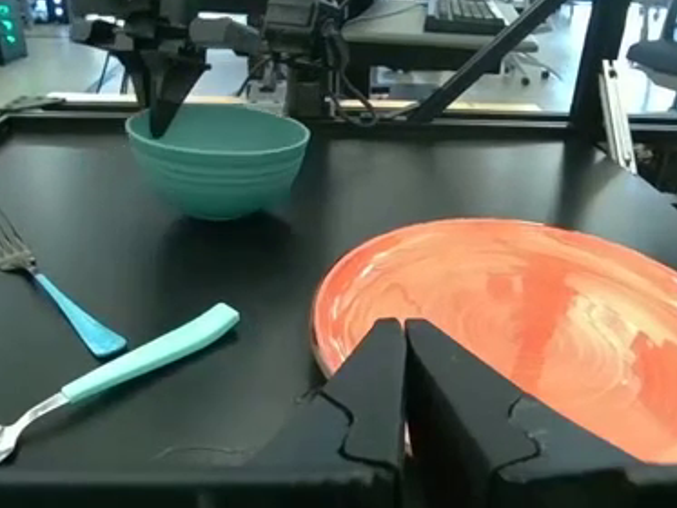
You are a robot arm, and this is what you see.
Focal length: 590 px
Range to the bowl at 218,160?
roughly 43.9 centimeters
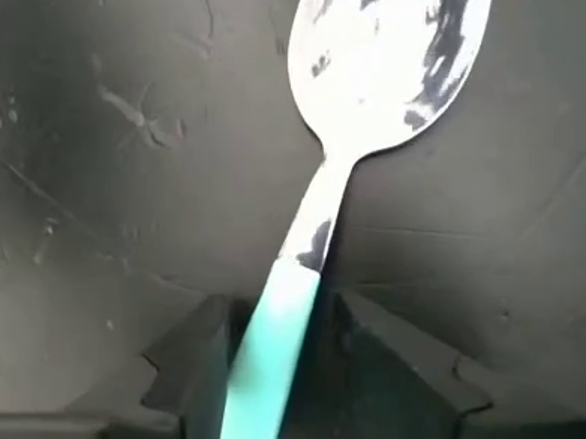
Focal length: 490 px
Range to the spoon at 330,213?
roughly 9.8 centimeters
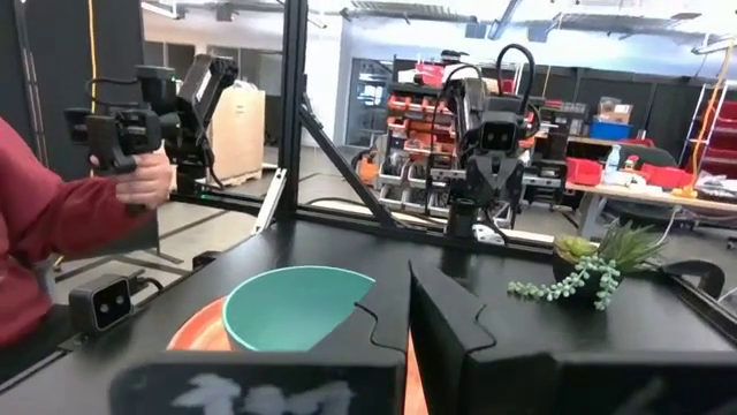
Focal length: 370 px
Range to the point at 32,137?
roughly 189.2 centimeters
